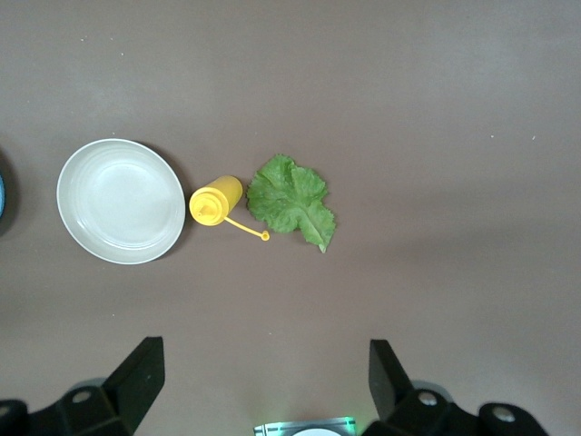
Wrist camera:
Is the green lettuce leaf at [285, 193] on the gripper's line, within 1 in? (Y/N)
N.

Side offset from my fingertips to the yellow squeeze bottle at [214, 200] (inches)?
Best guess: 3.1 in to the left.

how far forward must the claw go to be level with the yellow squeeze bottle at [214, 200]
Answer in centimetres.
I'd say 25.5 cm.

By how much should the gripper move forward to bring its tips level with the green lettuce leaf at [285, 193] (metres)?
About 0.390 m along the axis.

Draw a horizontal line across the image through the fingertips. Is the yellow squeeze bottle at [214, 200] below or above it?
The yellow squeeze bottle at [214, 200] appears above the fingertips in the image.

